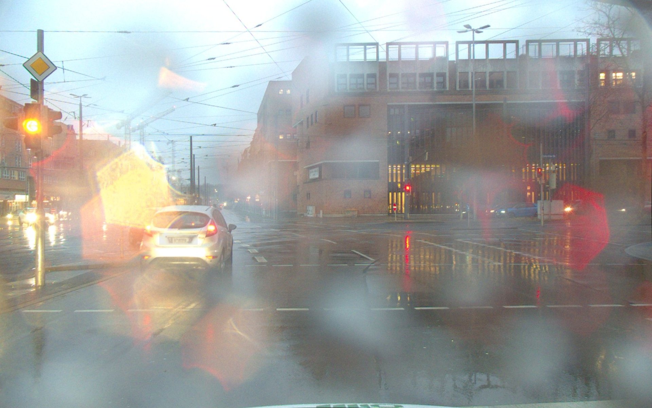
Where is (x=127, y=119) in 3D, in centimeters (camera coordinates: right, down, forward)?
(-405, -154, 1089)

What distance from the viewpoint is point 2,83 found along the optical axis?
32.6 feet

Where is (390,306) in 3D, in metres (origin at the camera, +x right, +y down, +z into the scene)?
(0.88, 1.50, 8.20)

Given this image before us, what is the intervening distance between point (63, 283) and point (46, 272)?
3.20 metres

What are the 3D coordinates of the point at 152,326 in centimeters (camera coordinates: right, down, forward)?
(-339, 227, 1040)

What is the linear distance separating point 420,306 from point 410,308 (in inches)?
10.3

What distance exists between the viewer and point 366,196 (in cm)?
6755

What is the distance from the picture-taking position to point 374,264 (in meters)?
13.9

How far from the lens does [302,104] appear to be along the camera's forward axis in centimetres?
7893

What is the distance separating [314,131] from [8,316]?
6576cm

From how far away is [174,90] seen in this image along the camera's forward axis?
11.1 meters

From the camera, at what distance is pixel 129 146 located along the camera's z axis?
432 inches

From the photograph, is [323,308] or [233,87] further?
[233,87]

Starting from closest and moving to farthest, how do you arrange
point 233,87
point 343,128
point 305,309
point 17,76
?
point 305,309 → point 17,76 → point 233,87 → point 343,128

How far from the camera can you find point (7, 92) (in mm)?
10017

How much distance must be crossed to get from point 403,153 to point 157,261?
5740 cm

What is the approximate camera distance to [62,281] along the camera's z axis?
35.7ft

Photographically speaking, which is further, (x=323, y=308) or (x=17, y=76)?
(x=17, y=76)

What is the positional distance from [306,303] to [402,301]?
1581 millimetres

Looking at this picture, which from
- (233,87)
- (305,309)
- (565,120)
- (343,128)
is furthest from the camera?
(343,128)

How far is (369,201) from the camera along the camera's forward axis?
6657 cm

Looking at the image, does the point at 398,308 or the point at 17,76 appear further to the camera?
the point at 17,76

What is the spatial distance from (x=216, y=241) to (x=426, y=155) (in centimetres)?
4335
